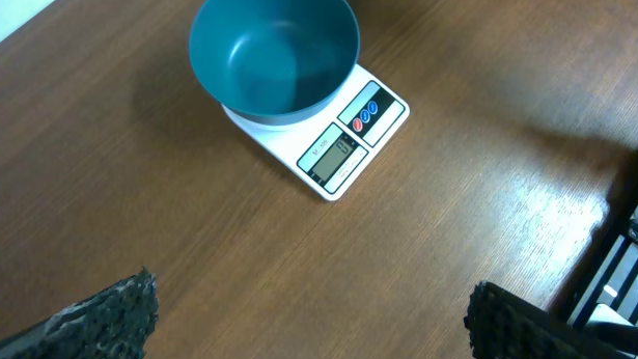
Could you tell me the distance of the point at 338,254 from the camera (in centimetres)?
37.8

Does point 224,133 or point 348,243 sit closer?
point 348,243

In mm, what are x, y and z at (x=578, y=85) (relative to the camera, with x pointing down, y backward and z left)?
(-123, -436, -339)

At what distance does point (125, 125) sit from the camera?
0.418m

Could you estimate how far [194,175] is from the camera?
40.1 cm

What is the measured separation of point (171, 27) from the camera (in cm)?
45.6

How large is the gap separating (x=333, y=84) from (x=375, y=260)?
8.02 inches

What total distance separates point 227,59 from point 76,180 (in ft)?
0.762

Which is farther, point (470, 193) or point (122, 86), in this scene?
point (122, 86)

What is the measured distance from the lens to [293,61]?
39.6cm

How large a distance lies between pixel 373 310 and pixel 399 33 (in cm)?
35.4

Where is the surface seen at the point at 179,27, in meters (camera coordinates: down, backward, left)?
(-0.208, -0.456, 0.190)

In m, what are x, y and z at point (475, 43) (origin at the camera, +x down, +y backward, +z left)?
(-0.184, -0.451, -0.211)

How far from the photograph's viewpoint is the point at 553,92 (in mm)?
433

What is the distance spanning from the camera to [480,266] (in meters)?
0.376

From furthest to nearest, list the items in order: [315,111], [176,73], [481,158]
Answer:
[176,73]
[481,158]
[315,111]

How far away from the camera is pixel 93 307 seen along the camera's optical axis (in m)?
0.073

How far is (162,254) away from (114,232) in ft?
0.207

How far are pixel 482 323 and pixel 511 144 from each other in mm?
385

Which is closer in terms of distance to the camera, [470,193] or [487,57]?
[470,193]

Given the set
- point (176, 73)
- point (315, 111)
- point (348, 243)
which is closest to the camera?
point (315, 111)

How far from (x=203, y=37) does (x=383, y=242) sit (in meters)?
0.291

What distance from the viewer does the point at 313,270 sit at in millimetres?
373
